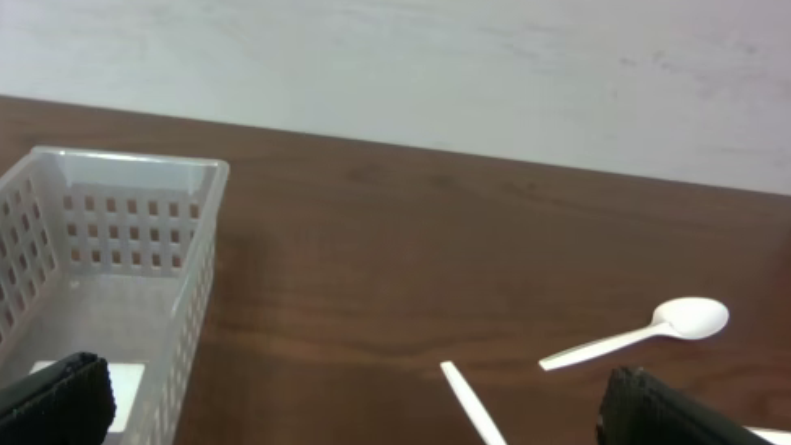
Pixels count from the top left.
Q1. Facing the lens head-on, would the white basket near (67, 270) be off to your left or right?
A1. right

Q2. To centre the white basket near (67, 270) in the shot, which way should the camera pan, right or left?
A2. left

